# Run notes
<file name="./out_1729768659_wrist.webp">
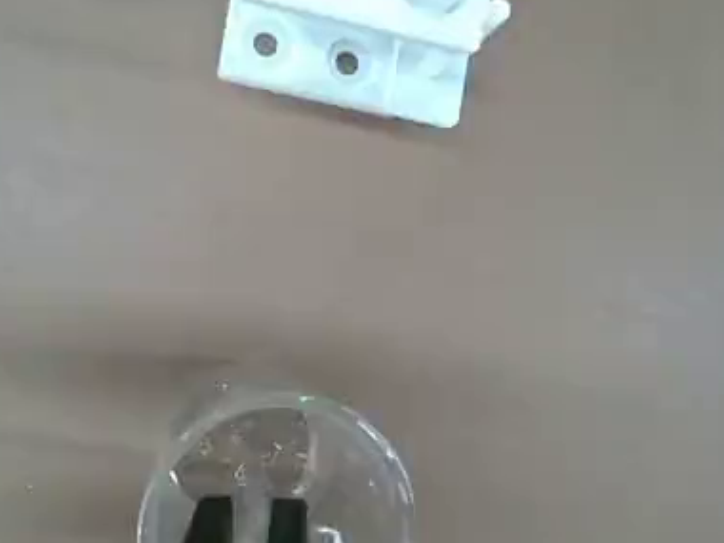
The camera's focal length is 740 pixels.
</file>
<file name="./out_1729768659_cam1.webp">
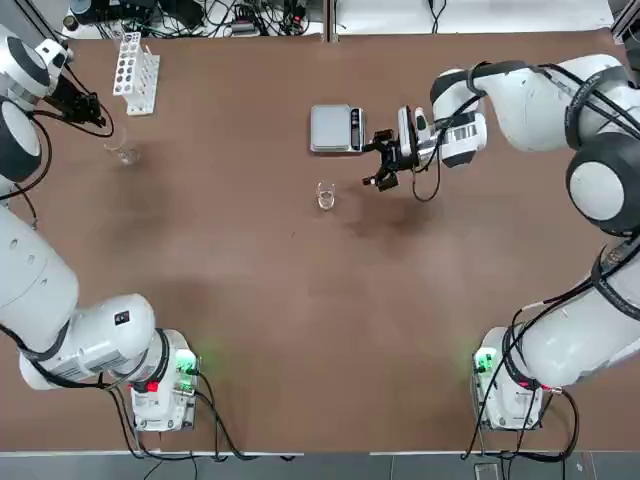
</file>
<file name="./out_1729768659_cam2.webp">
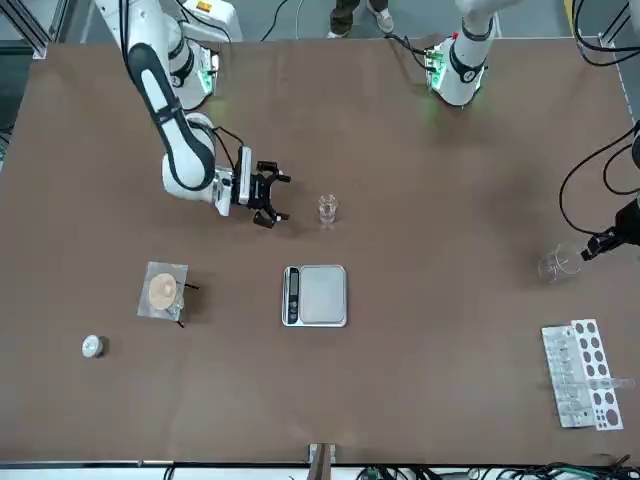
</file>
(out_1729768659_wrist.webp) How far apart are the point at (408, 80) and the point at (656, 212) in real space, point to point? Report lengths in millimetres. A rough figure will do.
130
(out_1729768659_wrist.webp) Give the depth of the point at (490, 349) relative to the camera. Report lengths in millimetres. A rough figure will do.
324
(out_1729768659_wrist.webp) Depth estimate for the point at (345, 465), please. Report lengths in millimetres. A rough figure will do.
250
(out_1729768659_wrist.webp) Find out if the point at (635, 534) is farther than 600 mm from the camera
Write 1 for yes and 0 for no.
0
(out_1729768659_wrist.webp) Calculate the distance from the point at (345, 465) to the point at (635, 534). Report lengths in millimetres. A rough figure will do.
170
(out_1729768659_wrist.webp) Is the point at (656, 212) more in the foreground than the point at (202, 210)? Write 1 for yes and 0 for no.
0
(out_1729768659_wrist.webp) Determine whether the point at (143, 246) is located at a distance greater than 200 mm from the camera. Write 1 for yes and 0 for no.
1
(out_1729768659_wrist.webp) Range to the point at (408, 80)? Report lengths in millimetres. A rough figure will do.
307
